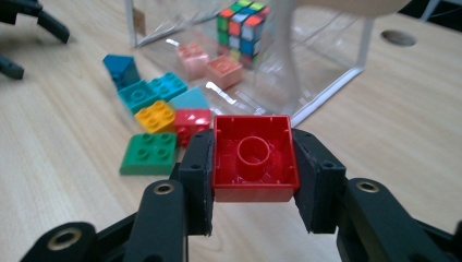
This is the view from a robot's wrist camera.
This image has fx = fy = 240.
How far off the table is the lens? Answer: 182 mm
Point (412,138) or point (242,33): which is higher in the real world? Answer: point (242,33)
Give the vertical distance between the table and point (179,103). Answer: 27 mm
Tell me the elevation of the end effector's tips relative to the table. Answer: 92 mm
